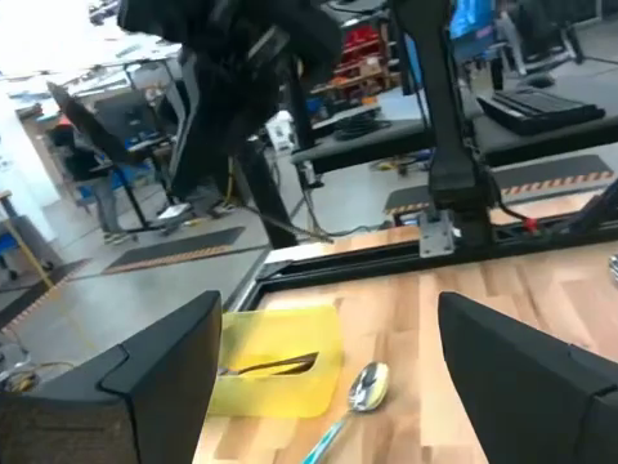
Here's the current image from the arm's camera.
Taking 200 centimetres as the threshold, is the surface at (x=563, y=139) beyond it from the camera? True or false? False.
Compare the surface at (x=198, y=133) with the surface at (x=188, y=263): which one is closer to the camera? The surface at (x=198, y=133).
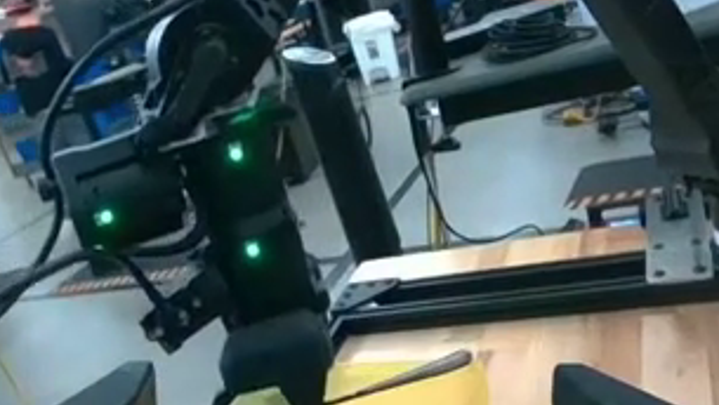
Taking 50 centimetres as the threshold, is the surface at (x=536, y=12) beyond it from the camera? True or false? True.
Compare the surface at (x=180, y=48) with the surface at (x=406, y=15): which one is closer to the camera? The surface at (x=180, y=48).
